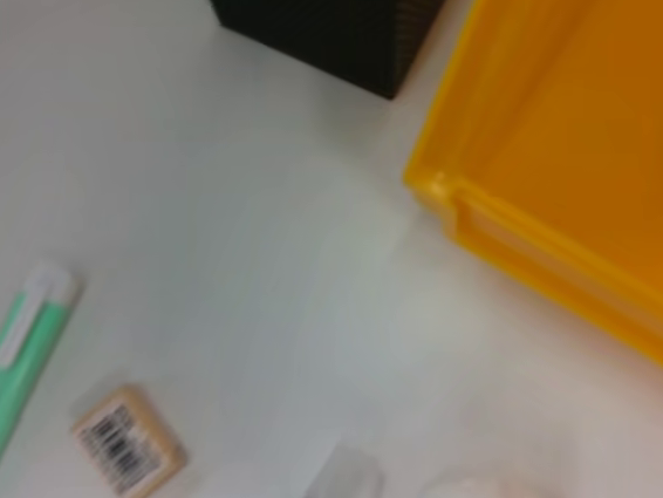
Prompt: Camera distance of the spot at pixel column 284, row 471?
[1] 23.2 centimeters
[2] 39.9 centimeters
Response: 1

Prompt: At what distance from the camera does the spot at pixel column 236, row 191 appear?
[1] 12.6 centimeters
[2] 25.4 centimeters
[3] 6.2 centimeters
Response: 2

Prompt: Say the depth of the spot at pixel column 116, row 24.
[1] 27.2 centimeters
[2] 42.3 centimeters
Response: 1

